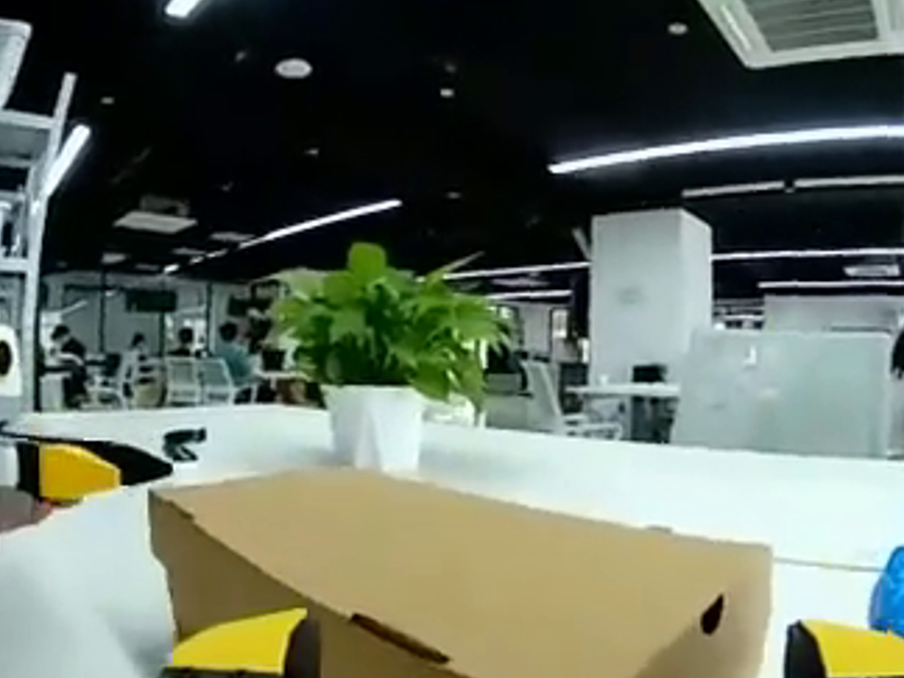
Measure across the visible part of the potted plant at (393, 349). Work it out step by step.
Physical size ≈ 27.6 cm
Edges: (320, 384), (490, 305)
Size in the image = sqrt((490 - 320)^2 + (384 - 305)^2) = 187 px
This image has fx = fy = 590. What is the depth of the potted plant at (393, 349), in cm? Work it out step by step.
Distance from the camera = focal length * physical size / size in the image = 590 * 27.6 / 187 = 87.1 cm
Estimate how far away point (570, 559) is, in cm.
22.2
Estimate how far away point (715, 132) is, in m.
3.704
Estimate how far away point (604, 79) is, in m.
3.167
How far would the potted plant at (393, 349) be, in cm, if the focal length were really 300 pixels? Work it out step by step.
Distance from the camera = focal length * physical size / size in the image = 300 * 27.6 / 187 = 44.3 cm
